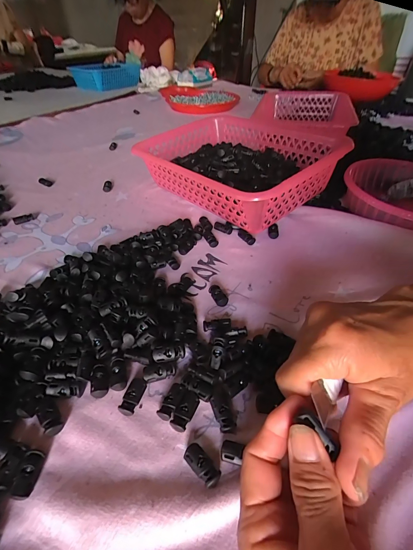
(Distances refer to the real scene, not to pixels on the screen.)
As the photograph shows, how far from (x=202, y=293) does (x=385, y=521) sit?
0.231 metres

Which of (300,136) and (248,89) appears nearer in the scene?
(300,136)

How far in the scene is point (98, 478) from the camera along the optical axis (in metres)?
0.197

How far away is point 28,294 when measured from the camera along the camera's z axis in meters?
0.277

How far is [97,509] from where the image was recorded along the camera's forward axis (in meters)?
0.179

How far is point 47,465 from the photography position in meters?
0.204

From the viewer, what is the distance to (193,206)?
468mm

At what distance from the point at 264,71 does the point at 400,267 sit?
1201 millimetres

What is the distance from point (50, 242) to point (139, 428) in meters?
0.294

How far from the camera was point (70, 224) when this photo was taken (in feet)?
1.432

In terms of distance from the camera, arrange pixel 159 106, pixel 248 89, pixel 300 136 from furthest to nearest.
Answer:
pixel 248 89, pixel 159 106, pixel 300 136

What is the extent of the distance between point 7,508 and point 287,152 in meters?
0.529

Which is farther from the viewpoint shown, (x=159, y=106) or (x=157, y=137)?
(x=159, y=106)

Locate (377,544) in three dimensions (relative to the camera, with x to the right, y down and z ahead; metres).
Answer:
(0.101, 0.159, 0.170)

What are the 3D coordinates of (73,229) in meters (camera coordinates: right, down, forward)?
(-0.196, -0.067, 0.426)

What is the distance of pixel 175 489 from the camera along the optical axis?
19.1 centimetres

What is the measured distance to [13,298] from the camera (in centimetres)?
26.8

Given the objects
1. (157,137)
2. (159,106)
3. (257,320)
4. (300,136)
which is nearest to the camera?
(257,320)

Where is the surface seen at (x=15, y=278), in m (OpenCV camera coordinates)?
(-0.229, 0.004, 0.347)

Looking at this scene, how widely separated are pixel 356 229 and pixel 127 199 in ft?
1.180

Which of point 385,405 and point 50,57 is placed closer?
point 385,405

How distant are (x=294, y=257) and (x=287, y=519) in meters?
0.284

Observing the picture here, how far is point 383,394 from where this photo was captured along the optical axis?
0.167 meters
